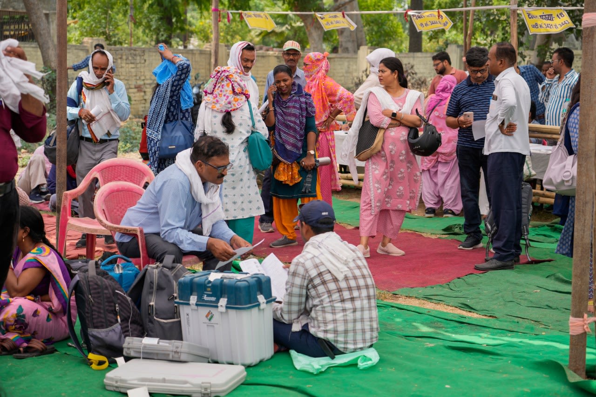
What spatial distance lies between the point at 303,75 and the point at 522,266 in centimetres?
328

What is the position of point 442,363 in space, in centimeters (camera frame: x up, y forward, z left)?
(-93, 398, -81)

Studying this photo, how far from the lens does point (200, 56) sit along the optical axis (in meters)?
24.3

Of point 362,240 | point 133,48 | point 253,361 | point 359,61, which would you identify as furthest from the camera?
point 359,61

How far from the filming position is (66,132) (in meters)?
6.37

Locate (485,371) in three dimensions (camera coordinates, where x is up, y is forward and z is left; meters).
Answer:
(-0.94, 3.86, -1.03)

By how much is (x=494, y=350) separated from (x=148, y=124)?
3942 millimetres

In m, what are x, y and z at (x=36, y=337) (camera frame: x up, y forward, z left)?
(-0.81, 4.14, 1.53)

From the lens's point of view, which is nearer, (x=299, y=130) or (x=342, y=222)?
(x=299, y=130)

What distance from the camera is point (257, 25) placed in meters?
11.3

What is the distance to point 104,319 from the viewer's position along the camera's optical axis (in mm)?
3902

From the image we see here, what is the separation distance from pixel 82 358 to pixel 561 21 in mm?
7139

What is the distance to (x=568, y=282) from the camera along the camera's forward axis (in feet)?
19.5

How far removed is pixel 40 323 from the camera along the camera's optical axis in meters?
4.11

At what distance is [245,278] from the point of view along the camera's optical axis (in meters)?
3.83

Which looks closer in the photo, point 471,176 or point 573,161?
point 573,161

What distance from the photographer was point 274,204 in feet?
24.5

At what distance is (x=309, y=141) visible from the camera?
7.26 m

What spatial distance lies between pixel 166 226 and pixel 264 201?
3.29m

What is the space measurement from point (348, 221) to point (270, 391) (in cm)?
530

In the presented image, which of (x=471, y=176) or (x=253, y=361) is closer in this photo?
(x=253, y=361)

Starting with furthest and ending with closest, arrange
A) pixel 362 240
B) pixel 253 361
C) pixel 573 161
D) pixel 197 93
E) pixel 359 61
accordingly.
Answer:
pixel 359 61 → pixel 197 93 → pixel 362 240 → pixel 573 161 → pixel 253 361

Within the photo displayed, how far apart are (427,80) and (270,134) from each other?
1853 centimetres
